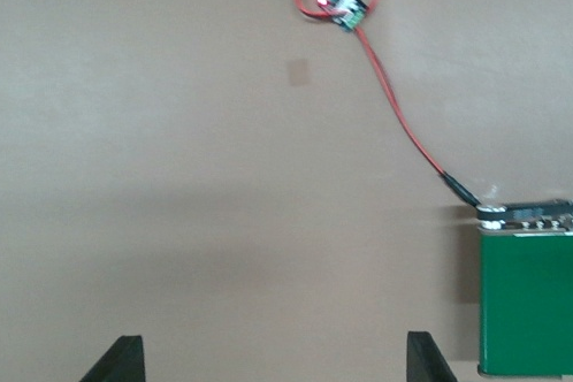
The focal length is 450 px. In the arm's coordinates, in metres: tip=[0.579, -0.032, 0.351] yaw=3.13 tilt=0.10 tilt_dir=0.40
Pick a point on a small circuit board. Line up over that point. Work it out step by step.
Small circuit board: pixel (337, 0)
Spot straight below the gripper: (325, 189)
Offset right in the image ≈ 0.017 m
Offset up in the image ≈ 0.210 m
Image right, in the arm's axes = (cos(yaw), sin(yaw)) = (cos(3.13), sin(3.13)) = (-1.000, 0.012)
Image up, in the arm's axes = (-sin(yaw), cos(yaw)) = (-0.012, -1.000)
Move = offset right × image right + offset up × image up = 0.017 × (-1.000, 0.012) + 0.210 × (-0.012, -1.000) = (-0.020, -0.210) m
New position = tip + move = (0.579, -0.032) + (-0.020, -0.210) = (0.559, -0.242) m
Distance to move = √((-0.020)² + (-0.210)²) = 0.211 m
Lined up before the move (within 0.02 m)? 0.211 ≥ 0.02, so no
